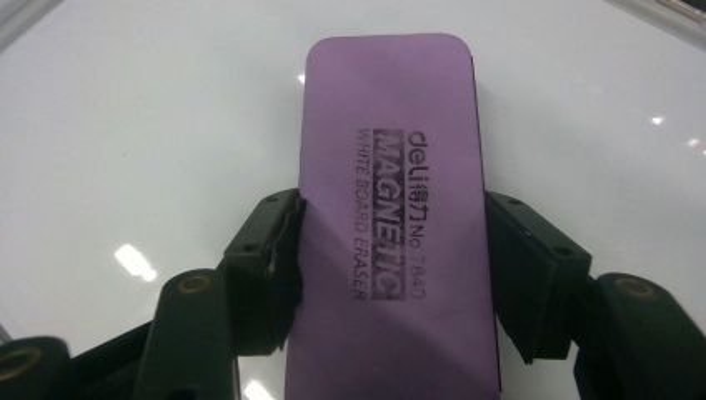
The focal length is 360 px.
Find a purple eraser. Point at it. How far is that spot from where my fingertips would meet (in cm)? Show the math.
Where the fingertips would meet: at (381, 220), depth: about 11.2 cm
Purple eraser: at (393, 334), depth: about 7.8 cm
Forward = object depth - fingertip depth = 7.8 - 11.2 = -3.4 cm
Right of the fingertips: about 0.0 cm
Down from the fingertips: about 2.3 cm
Distance = sqrt(forward^2 + right^2 + down^2) = sqrt((-3.4)^2 + 0.0^2 + 2.3^2) = 4.1 cm
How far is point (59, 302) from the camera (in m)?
0.124
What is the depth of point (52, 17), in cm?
15.9
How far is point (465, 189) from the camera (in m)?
0.085
